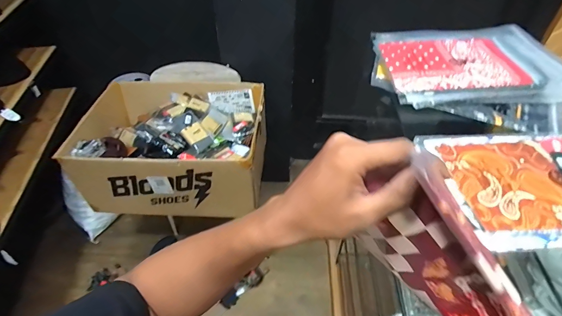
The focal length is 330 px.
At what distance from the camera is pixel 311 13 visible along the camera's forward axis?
1.429 m

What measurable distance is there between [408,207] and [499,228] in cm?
28.9

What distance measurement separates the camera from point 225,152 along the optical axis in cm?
137.6

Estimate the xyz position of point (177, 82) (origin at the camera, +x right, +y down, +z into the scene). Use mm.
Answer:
(-474, -345, 1524)

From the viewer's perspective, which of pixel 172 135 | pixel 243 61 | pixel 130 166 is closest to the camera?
pixel 130 166

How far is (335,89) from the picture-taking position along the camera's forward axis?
5.571ft

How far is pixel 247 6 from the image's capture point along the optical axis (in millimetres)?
1297

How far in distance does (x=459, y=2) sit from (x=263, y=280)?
1515 mm

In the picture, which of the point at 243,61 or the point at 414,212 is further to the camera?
the point at 243,61

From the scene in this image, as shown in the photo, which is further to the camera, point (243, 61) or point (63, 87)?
point (63, 87)

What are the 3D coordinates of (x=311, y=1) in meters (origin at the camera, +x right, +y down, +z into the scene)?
(0.128, -0.652, 1.387)

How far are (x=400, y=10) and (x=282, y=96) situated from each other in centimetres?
63.9

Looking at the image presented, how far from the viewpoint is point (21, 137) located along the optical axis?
1.416 meters

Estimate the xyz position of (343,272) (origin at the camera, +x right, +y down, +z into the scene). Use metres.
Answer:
(0.278, 0.512, 1.487)

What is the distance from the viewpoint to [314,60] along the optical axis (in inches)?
63.36

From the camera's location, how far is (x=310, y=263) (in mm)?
1605

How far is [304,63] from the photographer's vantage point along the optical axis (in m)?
1.604

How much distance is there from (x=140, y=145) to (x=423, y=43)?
1063 millimetres

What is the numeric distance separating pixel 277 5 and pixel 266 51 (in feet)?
0.644

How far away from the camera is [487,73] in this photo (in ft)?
2.325

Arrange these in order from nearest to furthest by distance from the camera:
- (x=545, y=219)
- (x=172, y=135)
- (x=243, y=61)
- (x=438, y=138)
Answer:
1. (x=545, y=219)
2. (x=438, y=138)
3. (x=172, y=135)
4. (x=243, y=61)

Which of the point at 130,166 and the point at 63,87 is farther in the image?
the point at 63,87

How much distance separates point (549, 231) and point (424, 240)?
0.319 m
